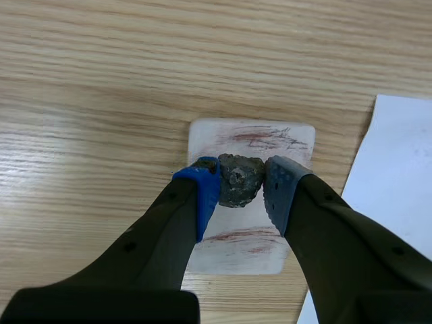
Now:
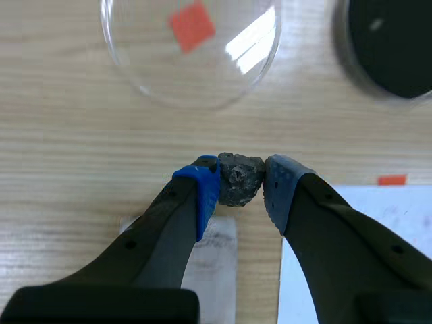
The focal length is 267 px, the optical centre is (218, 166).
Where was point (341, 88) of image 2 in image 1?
out of view
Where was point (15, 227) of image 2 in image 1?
[80, 106]
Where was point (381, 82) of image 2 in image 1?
out of view
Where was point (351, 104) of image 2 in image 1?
out of view
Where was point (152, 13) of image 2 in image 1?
out of view
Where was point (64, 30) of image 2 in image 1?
out of view
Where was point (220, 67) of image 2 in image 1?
out of view
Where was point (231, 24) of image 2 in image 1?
out of view
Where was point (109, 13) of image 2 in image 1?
out of view
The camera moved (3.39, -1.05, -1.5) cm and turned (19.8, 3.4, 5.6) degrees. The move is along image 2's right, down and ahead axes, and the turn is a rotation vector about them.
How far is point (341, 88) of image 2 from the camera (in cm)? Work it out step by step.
Match in image 1: out of view, so can't triangulate
Estimated depth ≈ 16.0 cm
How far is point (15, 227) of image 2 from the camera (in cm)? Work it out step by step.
Match in image 1: (80, 106)
Lens distortion: small
With the camera's turn undone = (80, 106) rotated by (-19.8, -3.4, -5.6) degrees = (60, 214)
Disparity in x = 60 − 15 = 45 px
Pixels from centre = 60 − 218 = -158 px
Depth = (focal length × move right − pixels from centre × move ahead) / disparity = (267 × 3.39 − (-158) × (-1.5)) / 45 = (905.13 − 237) / 45 = 668.13 / 45 = 14.8 cm
